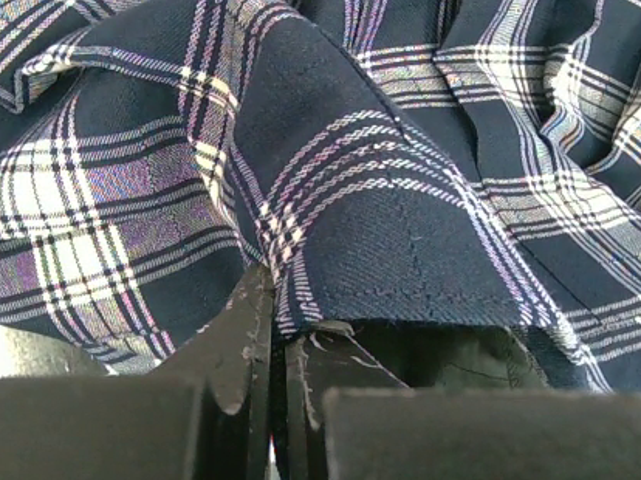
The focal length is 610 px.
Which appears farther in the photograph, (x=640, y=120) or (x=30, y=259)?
(x=640, y=120)

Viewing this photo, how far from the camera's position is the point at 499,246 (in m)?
0.124

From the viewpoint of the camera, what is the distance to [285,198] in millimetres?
136

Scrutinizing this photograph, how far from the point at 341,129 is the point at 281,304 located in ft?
0.161

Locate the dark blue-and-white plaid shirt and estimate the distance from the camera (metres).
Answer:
(305, 140), 0.142 metres

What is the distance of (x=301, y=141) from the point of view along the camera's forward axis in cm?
14.2

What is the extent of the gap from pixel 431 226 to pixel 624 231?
0.244 m

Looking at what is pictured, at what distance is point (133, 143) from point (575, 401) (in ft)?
0.669

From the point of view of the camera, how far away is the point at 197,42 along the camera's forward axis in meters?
0.180

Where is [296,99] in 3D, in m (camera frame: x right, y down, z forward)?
(-0.006, -0.035, 0.149)

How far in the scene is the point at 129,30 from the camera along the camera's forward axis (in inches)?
7.51

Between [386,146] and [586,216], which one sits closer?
[386,146]

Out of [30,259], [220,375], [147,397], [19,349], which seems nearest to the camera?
[147,397]

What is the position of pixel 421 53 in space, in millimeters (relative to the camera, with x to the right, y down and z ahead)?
(54, -99, 319)

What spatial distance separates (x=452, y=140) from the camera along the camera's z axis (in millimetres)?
315

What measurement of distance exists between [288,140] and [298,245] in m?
0.035

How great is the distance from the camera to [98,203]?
0.231 metres

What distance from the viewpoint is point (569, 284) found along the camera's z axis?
11.06 inches
